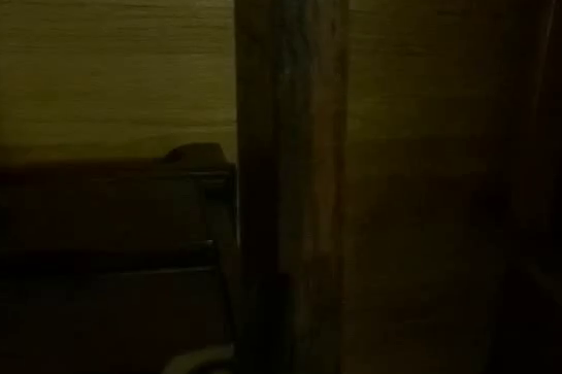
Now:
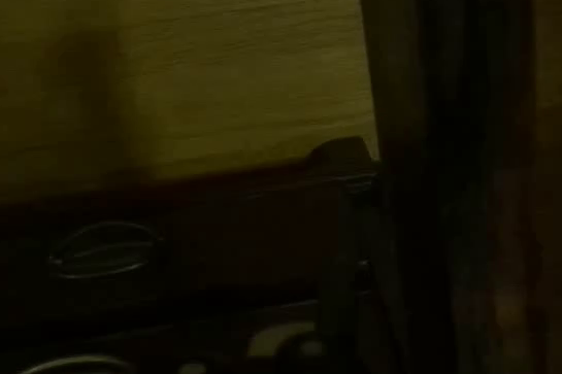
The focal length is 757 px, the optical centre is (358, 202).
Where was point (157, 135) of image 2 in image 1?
[10, 116]
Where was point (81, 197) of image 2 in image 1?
out of view
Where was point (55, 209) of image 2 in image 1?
out of view
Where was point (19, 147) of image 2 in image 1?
out of view
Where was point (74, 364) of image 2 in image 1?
out of view
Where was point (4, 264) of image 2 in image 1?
out of view
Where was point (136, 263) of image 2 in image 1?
out of view
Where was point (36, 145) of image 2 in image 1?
out of view
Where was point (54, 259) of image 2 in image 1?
out of view
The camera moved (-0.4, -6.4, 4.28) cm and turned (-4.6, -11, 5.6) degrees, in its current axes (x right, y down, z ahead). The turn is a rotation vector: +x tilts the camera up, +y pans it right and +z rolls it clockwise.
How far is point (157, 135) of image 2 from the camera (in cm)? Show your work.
Match in image 1: (10, 116)
Lens distortion: small
With the camera's turn undone = (10, 116) rotated by (4.6, 11, -5.6) degrees = (162, 87)
Parallax in y = 87 − 135 = -48 px
Pixels from centre = 87 − 202 = -115 px
Depth = (focal length × move down − pixels from centre × move ahead) / parallax = (757 × (-6.4) − (-115) × 4.28) / (-48) = (-4844.8 − (-492.2)) / (-48) = -4352.6 / (-48) = 90.7 cm
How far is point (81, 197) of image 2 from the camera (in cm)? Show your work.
Match in image 1: out of view, so can't triangulate
Depth ≈ 93.4 cm
